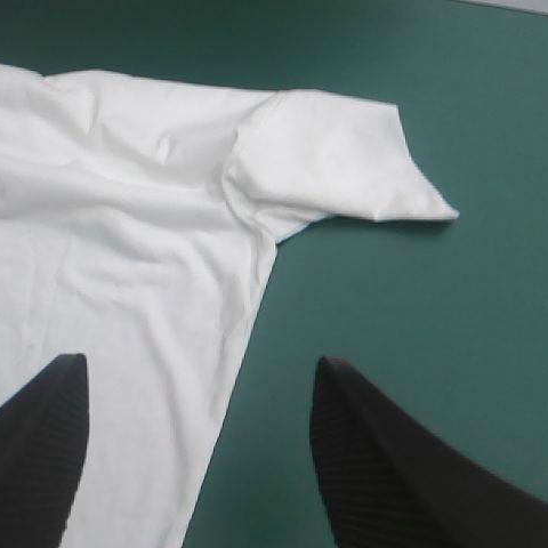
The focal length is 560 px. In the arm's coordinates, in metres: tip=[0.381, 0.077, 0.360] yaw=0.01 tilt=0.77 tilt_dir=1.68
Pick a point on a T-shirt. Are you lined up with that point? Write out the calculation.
T-shirt: pixel (26, 217)
Where the gripper would land, going straight down: (234, 460)
Gap right in the picture ≈ -0.165 m
Gap up in the picture ≈ 0.183 m
Picture right, in the arm's axes = (cos(yaw), sin(yaw)) = (cos(0.01), sin(0.01)) = (1.000, 0.010)
Picture up, in the arm's axes = (-sin(yaw), cos(yaw)) = (-0.010, 1.000)
Move = gap right · picture right + gap up · picture up = -0.165 · (1.000, 0.010) + 0.183 · (-0.010, 1.000) = (-0.167, 0.181) m
Target = tip + move = (0.381, 0.077) + (-0.167, 0.181) = (0.214, 0.258) m
Length of the move = √((-0.167)² + 0.181²) = 0.246 m
Lined up (within 0.02 m)? 0.246 ≥ 0.02, so no
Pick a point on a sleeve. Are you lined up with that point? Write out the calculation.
Sleeve: pixel (295, 159)
Where the gripper would land, going straight down: (234, 460)
Gap right in the picture ≈ 0.052 m
Gap up in the picture ≈ 0.223 m
Picture right, in the arm's axes = (cos(yaw), sin(yaw)) = (cos(0.01), sin(0.01)) = (1.000, 0.010)
Picture up, in the arm's axes = (-sin(yaw), cos(yaw)) = (-0.010, 1.000)
Move = gap right · picture right + gap up · picture up = 0.052 · (1.000, 0.010) + 0.223 · (-0.010, 1.000) = (0.050, 0.224) m
Target = tip + move = (0.381, 0.077) + (0.050, 0.224) = (0.431, 0.301) m
Length of the move = √(0.050² + 0.224²) = 0.230 m
Lined up (within 0.02 m)? 0.230 ≥ 0.02, so no
